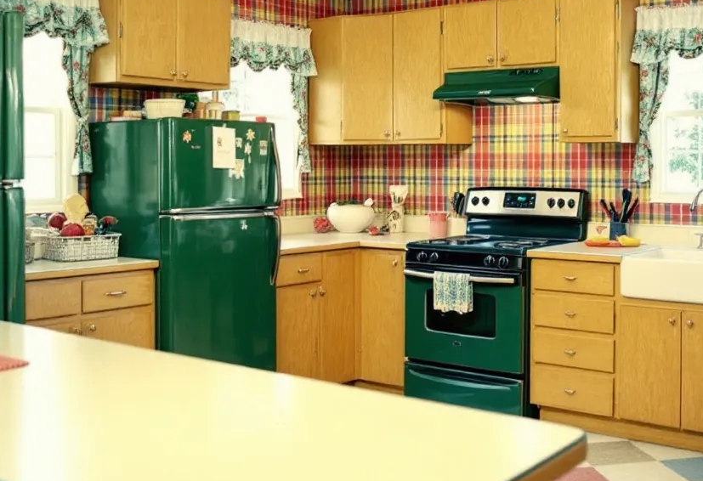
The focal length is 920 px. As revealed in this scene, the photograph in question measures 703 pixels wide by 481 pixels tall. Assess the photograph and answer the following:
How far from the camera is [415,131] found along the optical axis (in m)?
5.43

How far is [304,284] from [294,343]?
0.32 meters

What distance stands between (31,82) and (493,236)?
260 cm

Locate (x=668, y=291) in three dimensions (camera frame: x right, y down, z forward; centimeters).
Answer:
(145, 24, 417)

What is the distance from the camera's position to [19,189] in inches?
127

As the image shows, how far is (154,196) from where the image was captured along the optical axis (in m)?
4.21

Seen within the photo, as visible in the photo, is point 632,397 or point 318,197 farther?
point 318,197

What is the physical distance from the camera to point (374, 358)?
5250mm

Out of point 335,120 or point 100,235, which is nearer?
point 100,235

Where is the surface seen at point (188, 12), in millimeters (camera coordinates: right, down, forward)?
(-823, -1152, 4665)

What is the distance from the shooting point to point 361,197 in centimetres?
613

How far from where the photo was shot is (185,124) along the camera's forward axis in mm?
4248

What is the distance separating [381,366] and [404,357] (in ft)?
0.59

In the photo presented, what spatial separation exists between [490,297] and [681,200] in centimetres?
118

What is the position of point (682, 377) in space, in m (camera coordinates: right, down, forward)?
(1.51, 0.63, 4.18)

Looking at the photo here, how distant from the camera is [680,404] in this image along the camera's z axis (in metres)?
4.19

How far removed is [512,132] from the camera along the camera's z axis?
540 cm

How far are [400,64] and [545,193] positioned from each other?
1.14 m

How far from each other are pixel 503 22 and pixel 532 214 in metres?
1.09

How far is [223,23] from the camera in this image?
4862mm

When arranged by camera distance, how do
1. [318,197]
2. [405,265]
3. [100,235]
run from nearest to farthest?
[100,235]
[405,265]
[318,197]

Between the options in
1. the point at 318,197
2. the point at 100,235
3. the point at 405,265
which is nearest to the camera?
the point at 100,235

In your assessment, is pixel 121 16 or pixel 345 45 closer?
pixel 121 16
